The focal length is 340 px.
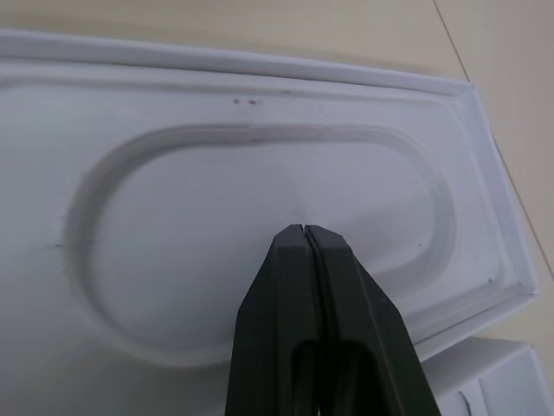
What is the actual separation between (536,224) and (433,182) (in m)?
0.084

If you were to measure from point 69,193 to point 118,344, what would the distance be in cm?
3.6

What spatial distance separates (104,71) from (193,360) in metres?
0.073

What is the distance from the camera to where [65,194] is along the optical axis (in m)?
0.076

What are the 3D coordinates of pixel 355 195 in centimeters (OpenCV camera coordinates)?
(2.7, -0.4, 11.3)

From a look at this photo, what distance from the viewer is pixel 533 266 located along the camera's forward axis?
13.2cm

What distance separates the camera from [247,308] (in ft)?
0.228

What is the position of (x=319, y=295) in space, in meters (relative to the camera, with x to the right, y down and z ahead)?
(0.009, 0.017, 0.067)

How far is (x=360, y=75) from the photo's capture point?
0.118 metres

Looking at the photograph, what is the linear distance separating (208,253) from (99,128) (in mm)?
40

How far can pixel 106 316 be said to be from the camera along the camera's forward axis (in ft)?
0.251

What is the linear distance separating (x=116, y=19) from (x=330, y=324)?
0.091 metres

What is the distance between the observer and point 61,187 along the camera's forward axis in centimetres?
7.6

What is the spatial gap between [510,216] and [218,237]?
0.391 ft

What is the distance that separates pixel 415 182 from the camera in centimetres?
12.5

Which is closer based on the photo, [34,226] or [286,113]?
[34,226]

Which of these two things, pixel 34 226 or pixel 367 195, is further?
pixel 367 195

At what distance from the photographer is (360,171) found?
0.117 m

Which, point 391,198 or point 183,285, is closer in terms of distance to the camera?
point 183,285

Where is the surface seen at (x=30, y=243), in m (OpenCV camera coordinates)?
(-0.051, 0.008, 0.072)

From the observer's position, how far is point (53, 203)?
7.5 cm
